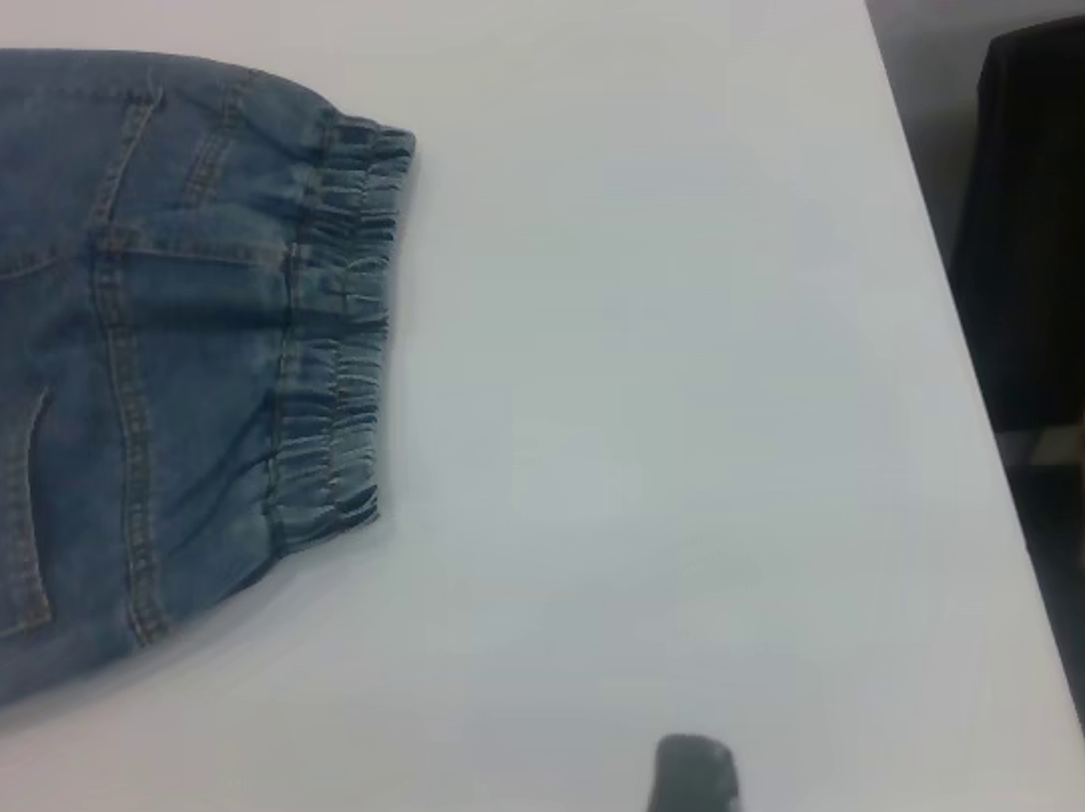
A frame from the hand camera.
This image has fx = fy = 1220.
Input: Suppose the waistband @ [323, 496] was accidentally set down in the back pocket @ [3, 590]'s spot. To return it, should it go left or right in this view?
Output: Right
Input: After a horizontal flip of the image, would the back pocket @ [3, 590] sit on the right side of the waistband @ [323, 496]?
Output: Yes
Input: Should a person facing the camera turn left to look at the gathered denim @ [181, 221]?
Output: No
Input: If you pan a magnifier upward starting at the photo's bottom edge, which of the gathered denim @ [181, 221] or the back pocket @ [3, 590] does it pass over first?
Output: The back pocket
